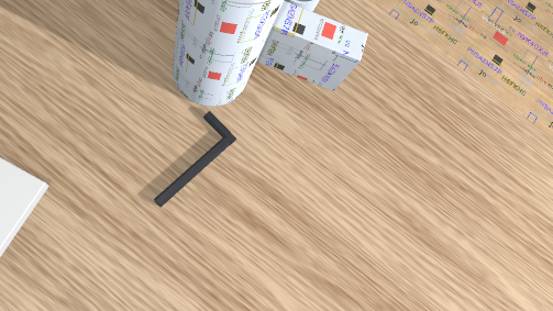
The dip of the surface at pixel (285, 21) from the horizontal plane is 0 degrees.
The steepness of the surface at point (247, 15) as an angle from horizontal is 90 degrees.
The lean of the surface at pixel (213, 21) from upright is 0 degrees.
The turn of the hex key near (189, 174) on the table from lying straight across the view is 46 degrees.
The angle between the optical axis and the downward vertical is 21 degrees.
